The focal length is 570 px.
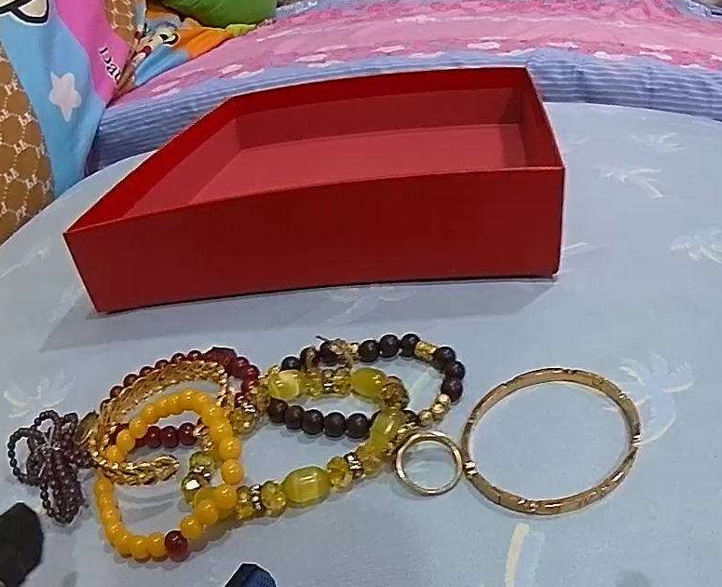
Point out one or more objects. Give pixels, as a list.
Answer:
- thin gold bangle (552, 444)
- small gold ring (429, 465)
- orange bead bracelet (173, 490)

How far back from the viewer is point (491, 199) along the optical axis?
227 millimetres

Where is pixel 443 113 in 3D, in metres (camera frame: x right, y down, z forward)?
(0.059, -0.144, 0.442)

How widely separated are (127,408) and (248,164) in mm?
270

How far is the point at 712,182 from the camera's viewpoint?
31.6 cm

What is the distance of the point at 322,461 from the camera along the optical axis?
183mm

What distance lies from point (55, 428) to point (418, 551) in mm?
158

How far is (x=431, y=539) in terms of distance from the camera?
149 mm

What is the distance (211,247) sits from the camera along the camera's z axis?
0.260m

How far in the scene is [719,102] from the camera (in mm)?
467

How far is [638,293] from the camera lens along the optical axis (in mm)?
226

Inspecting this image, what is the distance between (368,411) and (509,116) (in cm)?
31.7

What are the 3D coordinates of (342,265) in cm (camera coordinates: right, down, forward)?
(-0.8, -1.3, 25.6)

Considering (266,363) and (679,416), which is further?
(266,363)

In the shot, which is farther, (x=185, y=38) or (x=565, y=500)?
(x=185, y=38)

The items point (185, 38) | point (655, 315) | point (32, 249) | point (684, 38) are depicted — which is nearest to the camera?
point (655, 315)

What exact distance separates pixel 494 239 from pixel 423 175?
0.135 feet

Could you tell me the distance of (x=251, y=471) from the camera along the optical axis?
0.607ft
